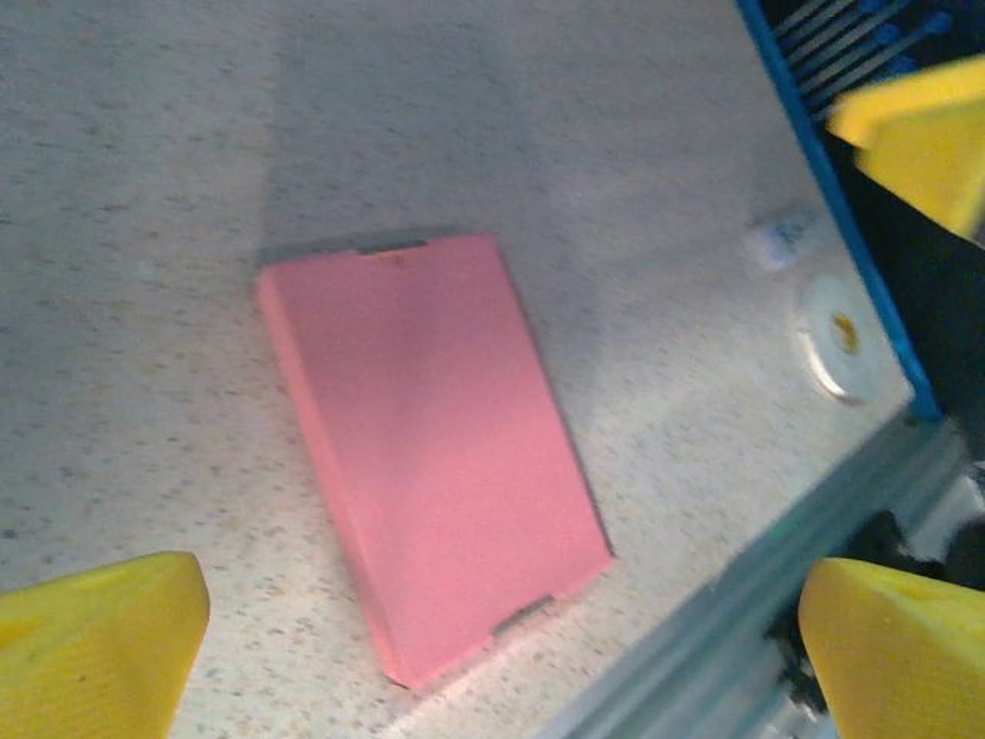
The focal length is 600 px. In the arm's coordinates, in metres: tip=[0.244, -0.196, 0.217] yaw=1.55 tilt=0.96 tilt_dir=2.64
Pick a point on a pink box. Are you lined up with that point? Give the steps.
Pink box: at (456, 493)
Spot straight below the gripper: (242, 582)
Gap right in the image ≈ 0.086 m
Gap up in the image ≈ 0.042 m
Image right, in the arm's axes = (cos(yaw), sin(yaw)) = (cos(1.55), sin(1.55)) = (0.021, 1.000)
Image up, in the arm's axes = (-sin(yaw), cos(yaw)) = (-1.000, 0.021)
Move = gap right * image right + gap up * image up = 0.086 * (0.021, 1.000) + 0.042 * (-1.000, 0.021) = (-0.040, 0.087) m
Goal = tip + move = (0.244, -0.196) + (-0.040, 0.087) = (0.204, -0.109) m
Length of the move = sqrt((-0.040)^2 + 0.087^2) = 0.096 m
Lined up (within 0.02 m)? 0.096 >= 0.02, so no
